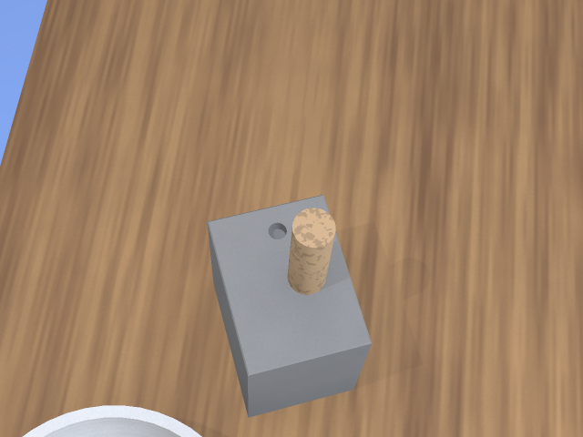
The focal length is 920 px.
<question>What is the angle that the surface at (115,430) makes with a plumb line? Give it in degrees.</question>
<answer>15</answer>
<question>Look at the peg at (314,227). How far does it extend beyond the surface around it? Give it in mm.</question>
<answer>45</answer>
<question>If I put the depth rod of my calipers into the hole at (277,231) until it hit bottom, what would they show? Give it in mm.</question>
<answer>6</answer>
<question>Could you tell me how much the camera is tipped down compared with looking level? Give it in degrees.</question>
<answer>65</answer>
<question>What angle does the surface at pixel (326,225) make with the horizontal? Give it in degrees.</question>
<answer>0</answer>
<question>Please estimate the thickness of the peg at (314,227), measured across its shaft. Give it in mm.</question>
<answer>14</answer>
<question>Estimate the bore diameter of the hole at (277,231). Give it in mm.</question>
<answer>7</answer>
